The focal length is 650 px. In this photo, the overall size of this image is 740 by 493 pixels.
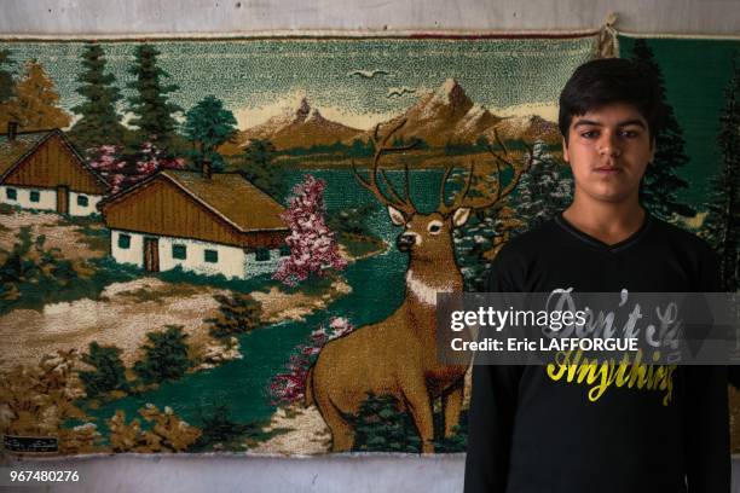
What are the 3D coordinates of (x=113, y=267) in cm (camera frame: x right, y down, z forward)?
(-59, 5, 147)

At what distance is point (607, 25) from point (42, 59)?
4.14 ft

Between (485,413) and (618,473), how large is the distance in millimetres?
204

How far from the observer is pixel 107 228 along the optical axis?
1.47 meters

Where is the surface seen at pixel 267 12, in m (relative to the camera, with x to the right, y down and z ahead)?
(-0.23, -0.53, 1.45)

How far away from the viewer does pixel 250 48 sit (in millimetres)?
1441

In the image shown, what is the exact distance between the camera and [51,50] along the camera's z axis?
145 cm

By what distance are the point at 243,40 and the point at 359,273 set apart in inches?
22.9

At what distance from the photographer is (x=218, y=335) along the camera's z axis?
57.8 inches

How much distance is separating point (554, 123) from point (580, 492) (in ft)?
2.66

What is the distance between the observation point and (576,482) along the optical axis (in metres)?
0.94

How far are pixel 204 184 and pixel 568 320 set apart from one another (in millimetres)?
864

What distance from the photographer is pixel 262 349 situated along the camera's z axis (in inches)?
57.8

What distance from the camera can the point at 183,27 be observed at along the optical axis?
146 cm

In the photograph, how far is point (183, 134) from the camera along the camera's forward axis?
4.78 feet

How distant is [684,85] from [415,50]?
1.98 feet

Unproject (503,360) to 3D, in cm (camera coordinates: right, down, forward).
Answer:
(21, 18, 101)

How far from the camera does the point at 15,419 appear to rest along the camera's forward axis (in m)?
1.48
